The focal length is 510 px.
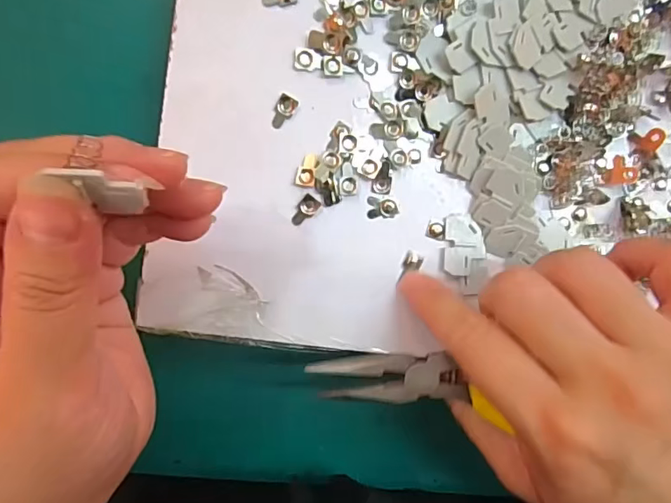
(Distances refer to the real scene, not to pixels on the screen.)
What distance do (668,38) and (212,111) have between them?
20.2cm

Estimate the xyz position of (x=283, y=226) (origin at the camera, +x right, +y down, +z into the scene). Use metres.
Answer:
(-0.022, -0.011, 0.214)

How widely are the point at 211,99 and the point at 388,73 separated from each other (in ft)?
0.240

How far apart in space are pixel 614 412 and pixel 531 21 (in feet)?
0.502

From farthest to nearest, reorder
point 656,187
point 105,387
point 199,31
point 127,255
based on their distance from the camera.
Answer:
point 656,187 > point 199,31 > point 127,255 > point 105,387

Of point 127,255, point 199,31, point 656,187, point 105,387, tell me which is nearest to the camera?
point 105,387

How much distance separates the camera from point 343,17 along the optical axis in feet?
0.676

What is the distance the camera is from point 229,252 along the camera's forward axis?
8.36 inches

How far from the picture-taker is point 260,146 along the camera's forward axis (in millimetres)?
212

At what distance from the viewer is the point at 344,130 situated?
21.3cm

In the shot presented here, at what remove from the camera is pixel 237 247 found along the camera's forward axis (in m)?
0.213

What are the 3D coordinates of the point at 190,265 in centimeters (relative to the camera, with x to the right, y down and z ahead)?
(-5.9, 0.6, 21.1)

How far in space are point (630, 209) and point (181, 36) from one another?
204 mm

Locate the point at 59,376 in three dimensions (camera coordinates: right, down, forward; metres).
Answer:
(-0.067, 0.030, 0.126)

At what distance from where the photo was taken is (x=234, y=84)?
20.9cm

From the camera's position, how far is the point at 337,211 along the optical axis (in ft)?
0.710

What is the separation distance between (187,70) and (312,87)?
0.049 metres

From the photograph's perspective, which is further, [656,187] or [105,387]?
[656,187]

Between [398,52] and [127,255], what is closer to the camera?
[127,255]

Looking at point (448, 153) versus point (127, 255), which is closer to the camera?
point (127, 255)

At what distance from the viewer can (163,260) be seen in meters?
0.210

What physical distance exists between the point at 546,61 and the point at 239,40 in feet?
0.416

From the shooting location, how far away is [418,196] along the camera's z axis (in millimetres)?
219
